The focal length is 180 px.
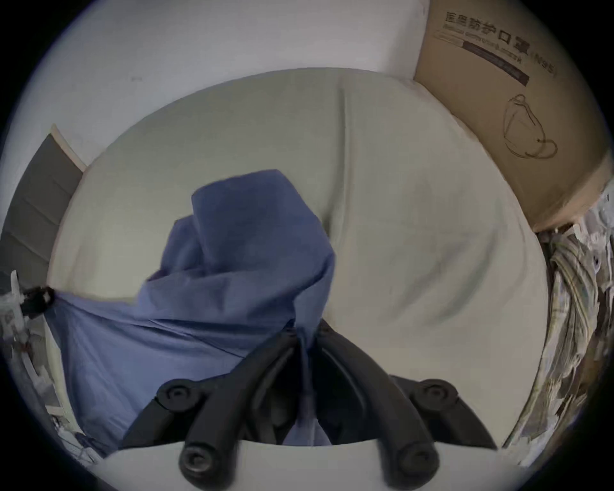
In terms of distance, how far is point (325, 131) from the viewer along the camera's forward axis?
0.215 meters

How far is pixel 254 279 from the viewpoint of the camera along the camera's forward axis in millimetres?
152

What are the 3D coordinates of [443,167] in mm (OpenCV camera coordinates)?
(189, -109, 190)

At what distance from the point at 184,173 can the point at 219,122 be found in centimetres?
13.0

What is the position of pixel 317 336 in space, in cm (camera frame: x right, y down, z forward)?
(0.5, 4.6, 8.5)

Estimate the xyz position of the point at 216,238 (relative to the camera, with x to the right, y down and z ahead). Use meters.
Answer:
(-0.089, -0.008, 0.165)

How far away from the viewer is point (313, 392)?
0.080 metres

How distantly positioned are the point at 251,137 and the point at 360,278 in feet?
0.754

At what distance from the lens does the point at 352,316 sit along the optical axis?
0.129 metres

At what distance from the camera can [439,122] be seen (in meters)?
0.245

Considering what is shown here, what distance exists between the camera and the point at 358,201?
167 mm

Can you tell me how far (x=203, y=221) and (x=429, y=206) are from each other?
24.0 centimetres

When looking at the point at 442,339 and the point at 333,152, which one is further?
the point at 333,152

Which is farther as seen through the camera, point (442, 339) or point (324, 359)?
point (442, 339)

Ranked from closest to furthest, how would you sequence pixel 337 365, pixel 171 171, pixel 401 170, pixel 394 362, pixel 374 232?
1. pixel 337 365
2. pixel 394 362
3. pixel 374 232
4. pixel 401 170
5. pixel 171 171

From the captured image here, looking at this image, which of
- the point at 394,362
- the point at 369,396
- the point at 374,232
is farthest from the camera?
the point at 374,232

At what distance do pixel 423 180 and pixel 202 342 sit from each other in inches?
11.53

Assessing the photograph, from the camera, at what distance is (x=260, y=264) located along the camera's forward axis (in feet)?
0.516

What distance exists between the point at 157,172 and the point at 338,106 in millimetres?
320

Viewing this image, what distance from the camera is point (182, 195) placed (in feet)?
0.607

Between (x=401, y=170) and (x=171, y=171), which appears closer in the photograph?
(x=401, y=170)

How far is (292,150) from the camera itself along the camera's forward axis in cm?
20.0

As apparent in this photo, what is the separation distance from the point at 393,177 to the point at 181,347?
0.287 metres
